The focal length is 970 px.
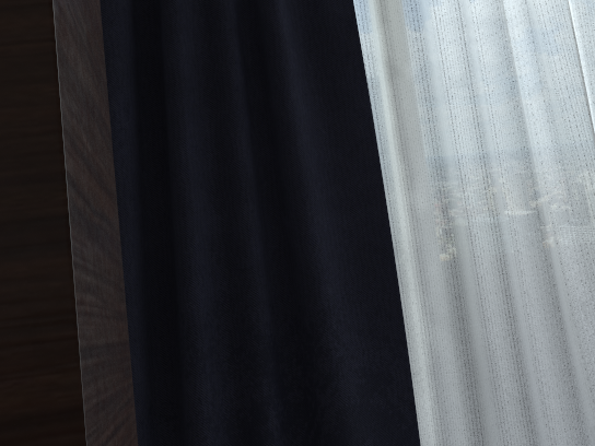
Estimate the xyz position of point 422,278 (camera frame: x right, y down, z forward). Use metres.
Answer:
(0.32, 0.14, 2.52)

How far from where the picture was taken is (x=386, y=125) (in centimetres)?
253

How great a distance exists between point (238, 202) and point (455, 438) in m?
0.80

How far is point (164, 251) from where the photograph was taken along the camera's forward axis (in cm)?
242

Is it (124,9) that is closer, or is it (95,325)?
(95,325)

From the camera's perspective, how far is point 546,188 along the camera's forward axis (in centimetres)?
257

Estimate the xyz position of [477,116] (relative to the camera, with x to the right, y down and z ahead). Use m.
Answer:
(0.48, -0.28, 2.53)

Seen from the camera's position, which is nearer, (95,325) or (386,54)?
(95,325)

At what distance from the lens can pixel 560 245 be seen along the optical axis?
255 cm

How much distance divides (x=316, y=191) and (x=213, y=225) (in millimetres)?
267

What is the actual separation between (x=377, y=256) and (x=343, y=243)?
91 mm

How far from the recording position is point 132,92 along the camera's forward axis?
94.3 inches

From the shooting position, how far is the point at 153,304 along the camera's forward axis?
2.40 meters

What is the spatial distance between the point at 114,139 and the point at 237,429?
0.75 m

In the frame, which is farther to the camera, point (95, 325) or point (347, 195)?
point (347, 195)

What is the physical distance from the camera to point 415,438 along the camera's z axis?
2.40m

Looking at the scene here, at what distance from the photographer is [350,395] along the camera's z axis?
236 cm

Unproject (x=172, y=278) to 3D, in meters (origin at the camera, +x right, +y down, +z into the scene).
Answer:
(-0.31, 0.13, 2.40)

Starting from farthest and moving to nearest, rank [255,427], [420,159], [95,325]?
[420,159] > [255,427] > [95,325]

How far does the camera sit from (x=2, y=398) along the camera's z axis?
28.3 inches

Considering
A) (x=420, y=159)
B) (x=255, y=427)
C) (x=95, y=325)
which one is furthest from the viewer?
(x=420, y=159)

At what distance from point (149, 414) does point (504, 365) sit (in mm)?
893

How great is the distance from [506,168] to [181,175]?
866mm
